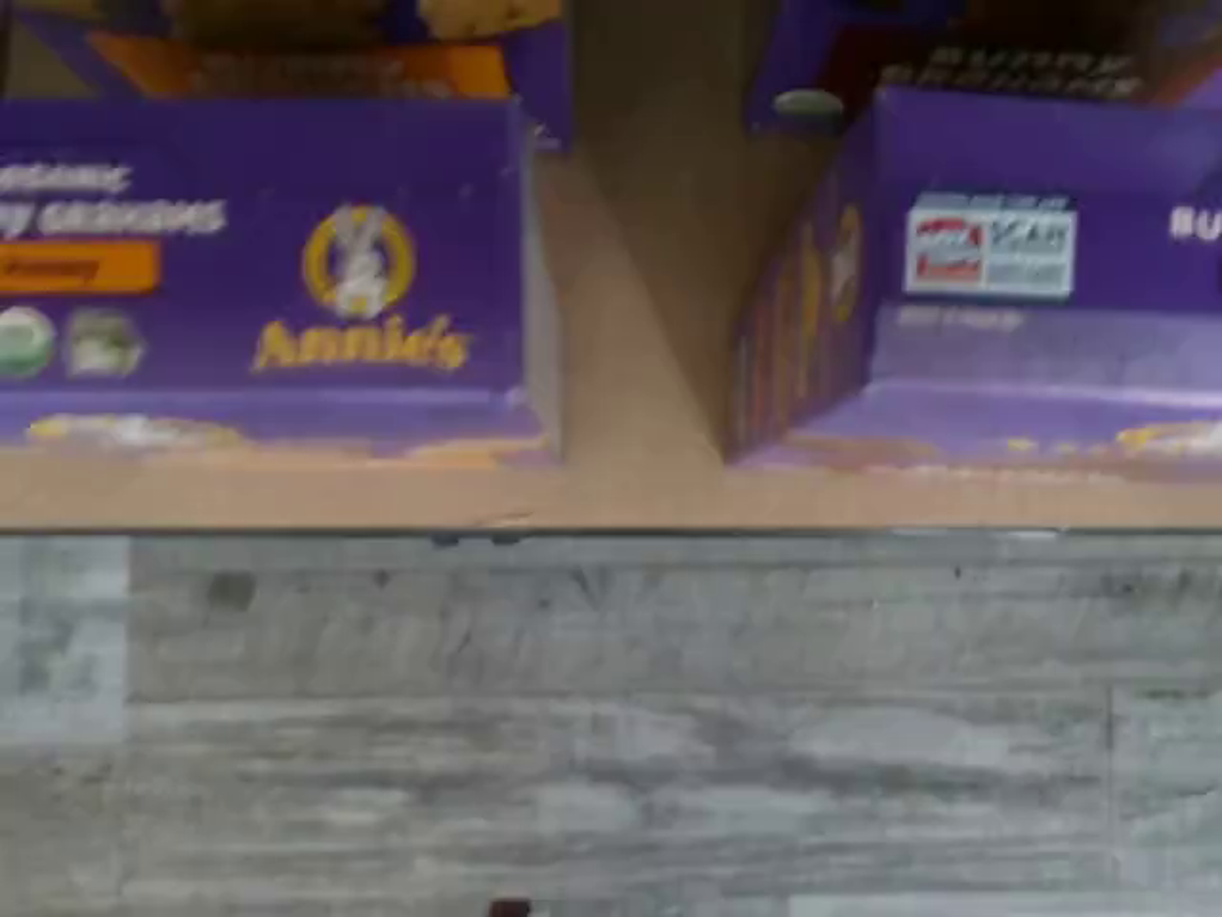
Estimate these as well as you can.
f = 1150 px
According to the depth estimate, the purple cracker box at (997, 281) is 17.4 cm from the camera.
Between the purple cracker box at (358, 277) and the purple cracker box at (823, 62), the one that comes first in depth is the purple cracker box at (358, 277).
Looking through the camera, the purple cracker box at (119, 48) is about 30.1 cm away.
